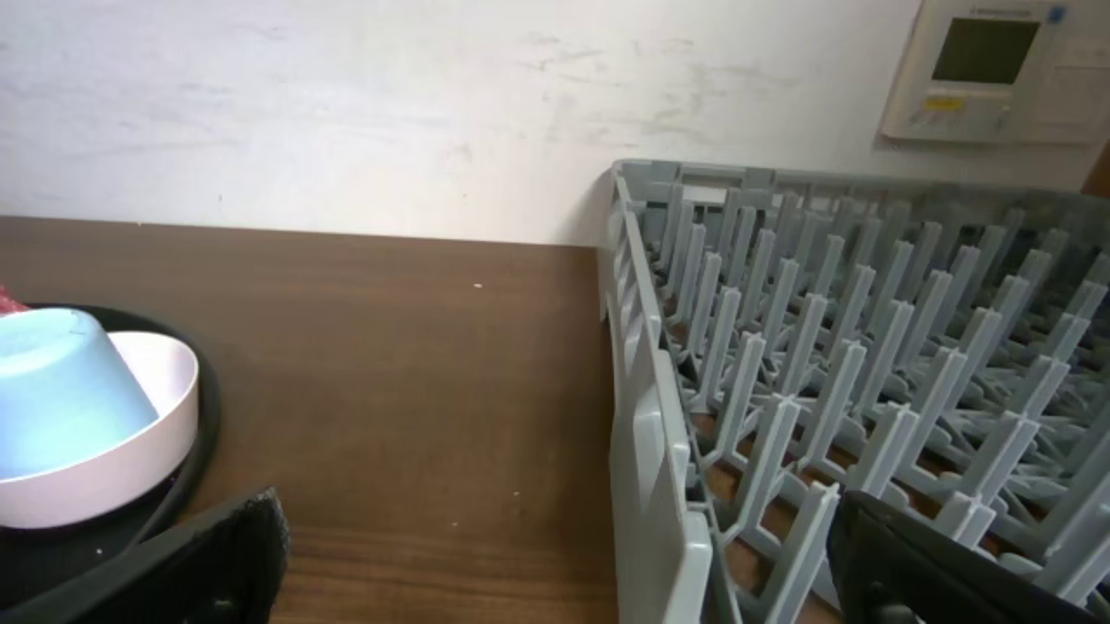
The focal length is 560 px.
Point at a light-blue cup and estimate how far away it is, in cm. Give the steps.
Position in the image: (75, 404)
Endpoints: (78, 311), (78, 460)
Apparent size = 460 - 311 = 149 px
Real size ≈ 7.3 cm
Distance from the camera = focal length × real size / apparent size = 560 × 7.3 / 149 = 27.4 cm
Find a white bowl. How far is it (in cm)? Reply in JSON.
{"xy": [59, 496], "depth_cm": 26.0}
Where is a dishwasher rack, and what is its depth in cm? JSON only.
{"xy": [784, 297], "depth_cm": 42.6}
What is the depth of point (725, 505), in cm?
31.1
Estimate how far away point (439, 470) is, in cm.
33.0
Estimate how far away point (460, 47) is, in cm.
52.4
